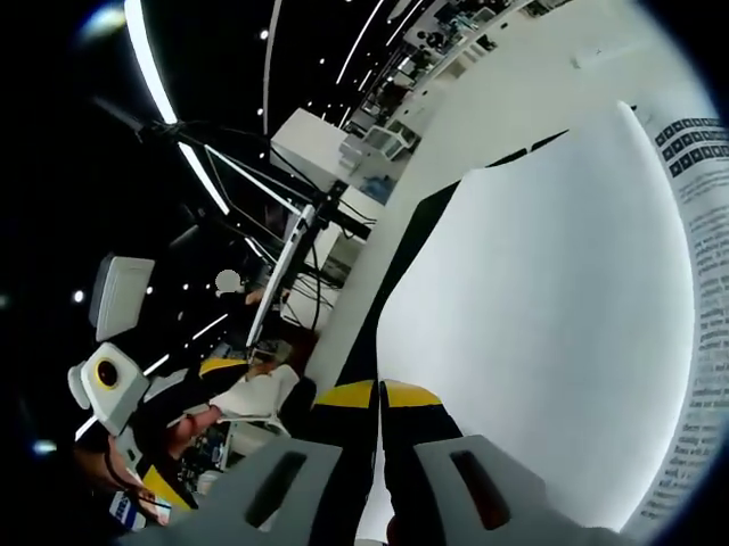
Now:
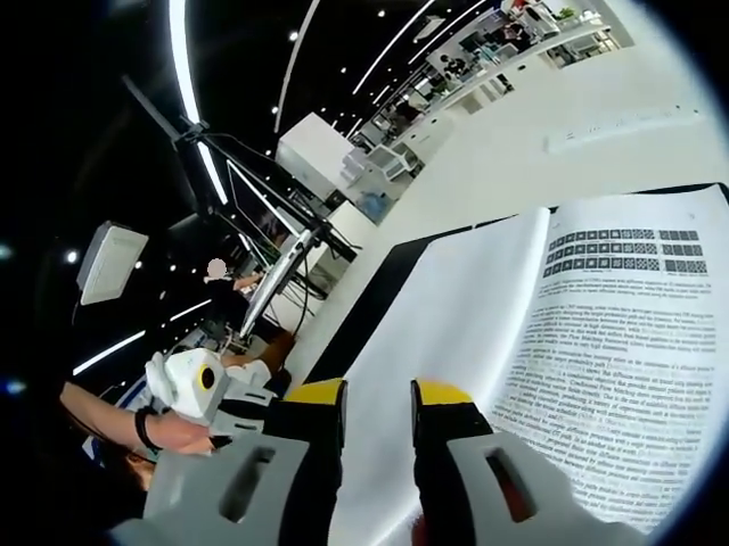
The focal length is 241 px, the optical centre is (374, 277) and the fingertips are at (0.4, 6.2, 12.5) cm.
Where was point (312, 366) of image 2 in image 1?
[343, 362]
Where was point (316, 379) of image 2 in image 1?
[347, 379]
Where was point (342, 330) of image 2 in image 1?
[371, 314]
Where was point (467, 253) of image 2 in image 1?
[531, 174]
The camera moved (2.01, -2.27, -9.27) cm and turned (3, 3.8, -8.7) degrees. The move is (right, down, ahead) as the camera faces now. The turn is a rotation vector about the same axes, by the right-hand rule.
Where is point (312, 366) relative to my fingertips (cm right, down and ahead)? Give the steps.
Match in image 1: (343, 362)
Lens distortion: too large to triangulate
Depth ≈ 35.9 cm
Right of the camera ≈ -9.9 cm
Down from the camera ≈ 14.3 cm
Offset = (right, down, depth) − fingertips = (-9.9, 14.3, 35.9) − (0.4, 6.2, 12.5) = (-10.3, 8.1, 23.4) cm
Would closing now pinch that exact spot? no
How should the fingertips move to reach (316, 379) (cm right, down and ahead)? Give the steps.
Match in image 1: (347, 379)
Lens distortion: too large to triangulate
Depth ≈ 31.7 cm
Right of the camera ≈ -8.3 cm
Down from the camera ≈ 14.6 cm
Offset = (right, down, depth) − fingertips = (-8.3, 14.6, 31.7) − (0.4, 6.2, 12.5) = (-8.7, 8.4, 19.2) cm
Would closing now pinch that exact spot? no
